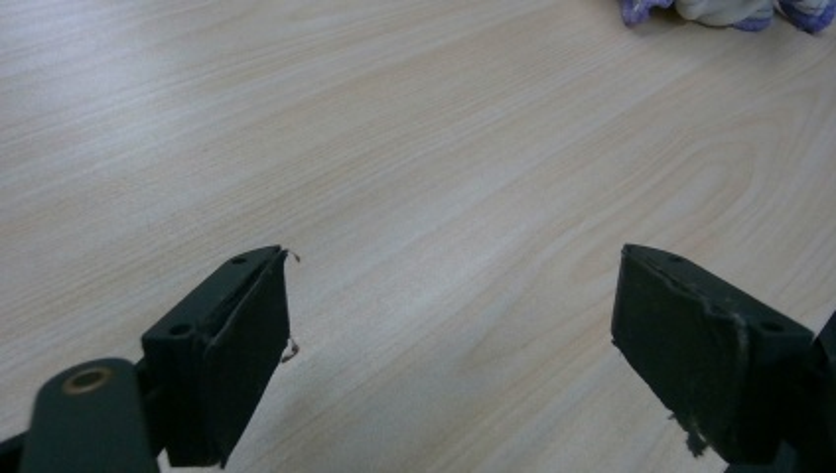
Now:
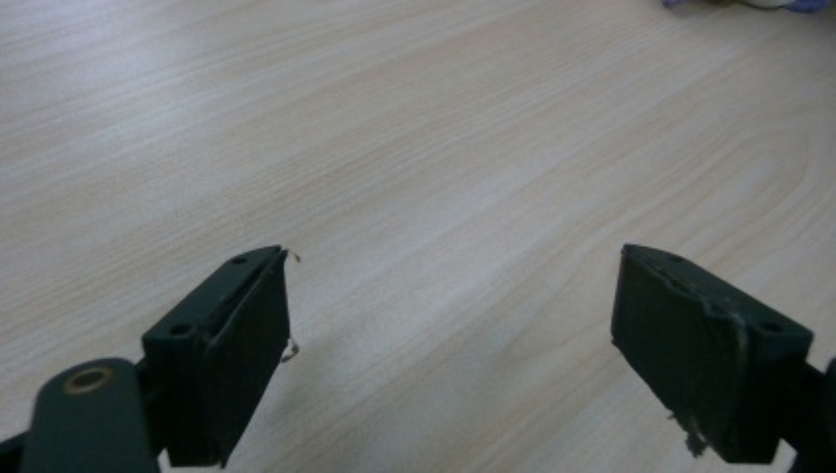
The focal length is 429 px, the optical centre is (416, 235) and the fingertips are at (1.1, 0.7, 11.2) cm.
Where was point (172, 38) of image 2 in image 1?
[145, 55]
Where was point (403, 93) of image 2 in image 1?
[372, 108]
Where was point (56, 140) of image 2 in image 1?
[26, 157]
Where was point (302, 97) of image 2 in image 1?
[274, 113]
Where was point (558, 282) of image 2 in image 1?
[519, 289]
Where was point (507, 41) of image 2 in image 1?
[473, 57]
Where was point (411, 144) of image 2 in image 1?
[380, 158]
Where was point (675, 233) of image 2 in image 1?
[632, 238]
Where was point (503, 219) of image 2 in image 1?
[468, 228]
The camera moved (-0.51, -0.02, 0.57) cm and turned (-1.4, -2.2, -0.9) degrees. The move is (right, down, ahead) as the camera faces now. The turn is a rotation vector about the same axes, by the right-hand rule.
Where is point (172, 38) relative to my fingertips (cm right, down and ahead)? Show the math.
Same point in image 1: (145, 55)
Lens distortion: small
Corrected for the turn = (145, 55) rotated by (1.4, 2.2, 0.9) degrees = (168, 43)
Parallax in y = 43 − 38 = 5 px, too small to triangulate
Depth by eye ≈ 17.1 cm
Right of the camera ≈ -9.8 cm
Down from the camera ≈ -8.0 cm
Offset = (right, down, depth) − fingertips = (-9.8, -8.0, 17.1) − (1.1, 0.7, 11.2) = (-10.9, -8.7, 5.9) cm
Would the fingertips close on that exact spot? no
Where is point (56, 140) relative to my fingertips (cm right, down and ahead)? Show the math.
Same point in image 1: (26, 157)
Lens distortion: small
Corrected for the turn = (26, 157) rotated by (1.4, 2.2, 0.9) degrees = (55, 143)
Parallax in y = 143 − 140 = 3 px, too small to triangulate
Depth by eye ≈ 13.7 cm
Right of the camera = (x − centre x) × depth / focal length = (56 − 416) × 13.7 / 429 = -11.5 cm
Down from the camera = (y − centre y) × depth / focal length = (140 − 235) × 13.7 / 429 = -3.0 cm
Offset = (right, down, depth) − fingertips = (-11.5, -3.0, 13.7) − (1.1, 0.7, 11.2) = (-12.6, -3.7, 2.5) cm
Would the fingertips close on that exact spot? no
